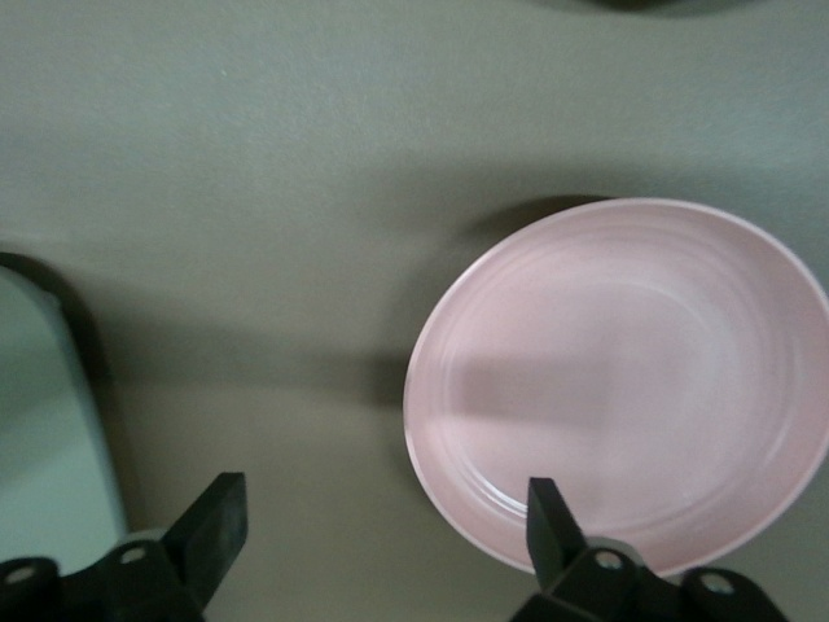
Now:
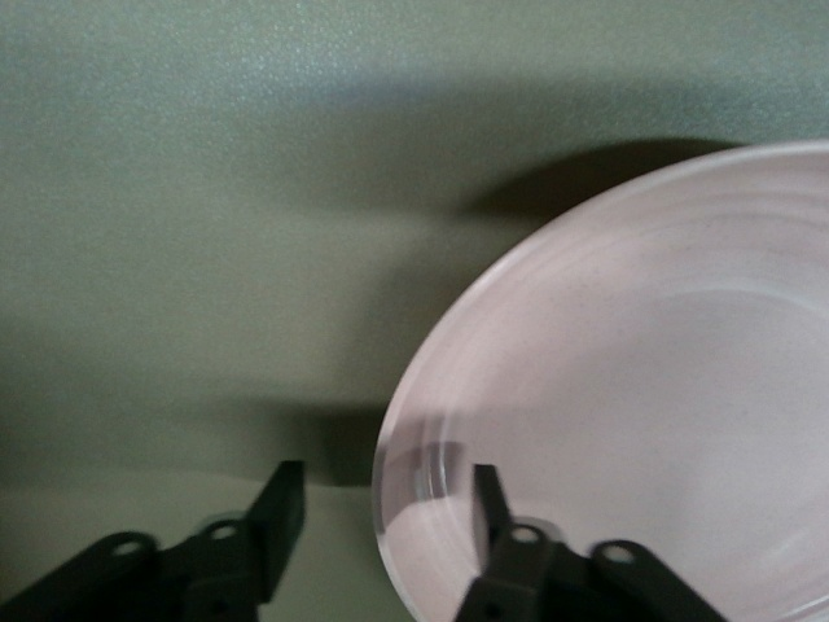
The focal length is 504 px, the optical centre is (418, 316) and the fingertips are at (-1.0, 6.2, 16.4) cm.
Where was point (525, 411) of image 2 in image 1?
[497, 360]
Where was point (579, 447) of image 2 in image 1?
[533, 384]
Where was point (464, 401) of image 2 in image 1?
[459, 353]
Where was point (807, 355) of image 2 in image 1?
[671, 324]
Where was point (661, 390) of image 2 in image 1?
[582, 345]
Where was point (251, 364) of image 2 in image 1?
[327, 330]
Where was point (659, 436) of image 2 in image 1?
[584, 376]
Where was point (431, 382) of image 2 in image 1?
[438, 338]
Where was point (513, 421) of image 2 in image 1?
[491, 367]
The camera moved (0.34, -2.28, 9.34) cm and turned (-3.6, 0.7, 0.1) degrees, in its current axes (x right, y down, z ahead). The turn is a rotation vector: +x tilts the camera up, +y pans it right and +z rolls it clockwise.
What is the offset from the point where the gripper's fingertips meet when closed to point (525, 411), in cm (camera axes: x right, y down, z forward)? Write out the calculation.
Match in image 1: (497, 360)
Lens distortion: small
Corrected for the turn = (497, 360) rotated by (3.6, -0.7, -0.1) degrees = (490, 328)
Shift in y = 328 - 411 = -83 px
Pixels from centre = 328 - 316 = 12 px
Depth = (focal length · move down - pixels from centre · move ahead) / shift = (504 · (-2.28) - 12 · 9.34) / (-83) = (-1149.12 - 112.08) / (-83) = -1261.2 / (-83) = 15.2 cm
Right of the camera = (x - centre x) · depth / focal length = (525 - 418) · 15.2 / 504 = 3.2 cm
Down from the camera = (y - centre y) · depth / focal length = (411 - 316) · 15.2 / 504 = 2.9 cm
Offset = (right, down, depth) - fingertips = (3.2, 2.9, 15.2) - (-1.0, 6.2, 16.4) = (4.2, -3.3, -1.2) cm
Would the fingertips close on that exact spot? no
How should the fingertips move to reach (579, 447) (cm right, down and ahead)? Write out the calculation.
Match in image 1: (533, 384)
Lens distortion: small
Corrected for the turn = (533, 384) rotated by (3.6, -0.7, -0.1) degrees = (526, 352)
Shift in y = 352 - 447 = -95 px
Pixels from centre = 352 - 316 = 36 px
Depth = (focal length · move down - pixels from centre · move ahead) / shift = (504 · (-2.28) - 36 · 9.34) / (-95) = (-1149.12 - 336.24) / (-95) = -1485.36 / (-95) = 15.6 cm
Right of the camera = (x - centre x) · depth / focal length = (579 - 418) · 15.6 / 504 = 5.0 cm
Down from the camera = (y - centre y) · depth / focal length = (447 - 316) · 15.6 / 504 = 4.1 cm
Offset = (right, down, depth) - fingertips = (5.0, 4.1, 15.6) - (-1.0, 6.2, 16.4) = (6.0, -2.1, -0.8) cm
Would the fingertips close on that exact spot? no
